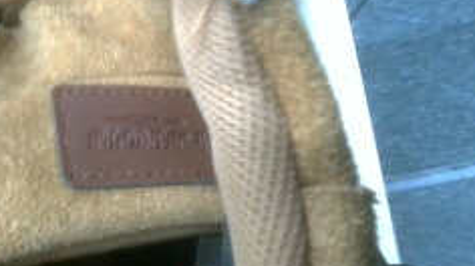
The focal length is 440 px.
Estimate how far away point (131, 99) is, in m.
0.099
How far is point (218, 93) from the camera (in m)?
0.067
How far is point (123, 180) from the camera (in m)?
0.094
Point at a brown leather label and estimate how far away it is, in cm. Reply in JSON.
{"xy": [133, 138], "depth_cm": 9.7}
